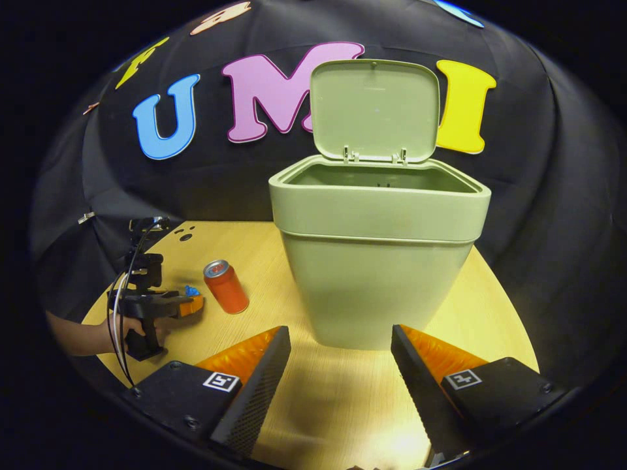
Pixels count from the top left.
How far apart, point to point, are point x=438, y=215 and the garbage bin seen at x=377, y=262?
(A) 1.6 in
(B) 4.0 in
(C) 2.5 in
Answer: (A) 1.6 in
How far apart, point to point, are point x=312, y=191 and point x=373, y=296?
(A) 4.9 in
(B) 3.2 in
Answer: (B) 3.2 in
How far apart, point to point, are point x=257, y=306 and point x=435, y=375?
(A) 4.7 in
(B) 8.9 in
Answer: (B) 8.9 in
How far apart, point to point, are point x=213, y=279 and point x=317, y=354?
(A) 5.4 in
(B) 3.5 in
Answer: (A) 5.4 in
